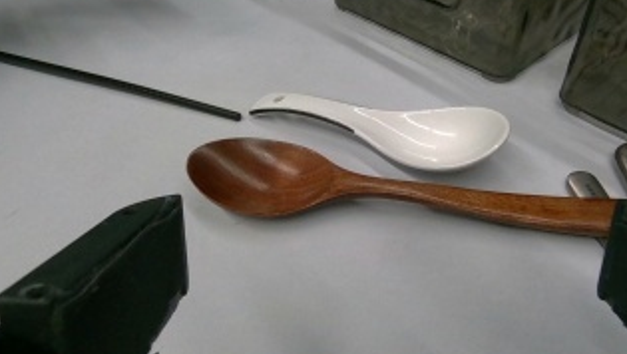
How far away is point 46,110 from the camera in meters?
0.28

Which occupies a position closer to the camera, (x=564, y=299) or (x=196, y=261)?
(x=564, y=299)

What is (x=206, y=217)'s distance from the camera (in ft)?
0.64

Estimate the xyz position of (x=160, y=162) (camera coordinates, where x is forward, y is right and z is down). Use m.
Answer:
(0.226, -0.077, -0.008)

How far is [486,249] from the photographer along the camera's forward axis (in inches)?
6.33

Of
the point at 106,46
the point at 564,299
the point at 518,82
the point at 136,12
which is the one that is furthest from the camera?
the point at 136,12

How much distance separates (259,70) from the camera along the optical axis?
0.27 metres

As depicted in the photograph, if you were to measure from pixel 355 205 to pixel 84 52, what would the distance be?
9.79 inches

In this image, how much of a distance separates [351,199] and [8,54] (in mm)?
297

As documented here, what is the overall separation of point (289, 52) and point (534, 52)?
14.6 cm

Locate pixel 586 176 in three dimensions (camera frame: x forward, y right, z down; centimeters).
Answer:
(17.3, 11.5, 0.0)

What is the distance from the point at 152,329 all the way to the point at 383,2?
24.4 centimetres

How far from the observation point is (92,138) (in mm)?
249

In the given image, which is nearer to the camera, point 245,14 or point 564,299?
point 564,299

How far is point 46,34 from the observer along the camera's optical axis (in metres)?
0.35

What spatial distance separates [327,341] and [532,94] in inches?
6.38

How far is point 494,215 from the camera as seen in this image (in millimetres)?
163

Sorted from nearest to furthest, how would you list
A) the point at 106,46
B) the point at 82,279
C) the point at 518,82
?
1. the point at 82,279
2. the point at 518,82
3. the point at 106,46

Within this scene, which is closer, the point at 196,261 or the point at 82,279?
the point at 82,279

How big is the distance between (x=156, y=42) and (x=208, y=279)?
0.21 metres

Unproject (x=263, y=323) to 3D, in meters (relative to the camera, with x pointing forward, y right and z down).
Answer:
(0.156, -0.017, 0.052)

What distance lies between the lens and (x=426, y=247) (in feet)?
0.54

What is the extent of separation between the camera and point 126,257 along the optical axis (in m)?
0.07
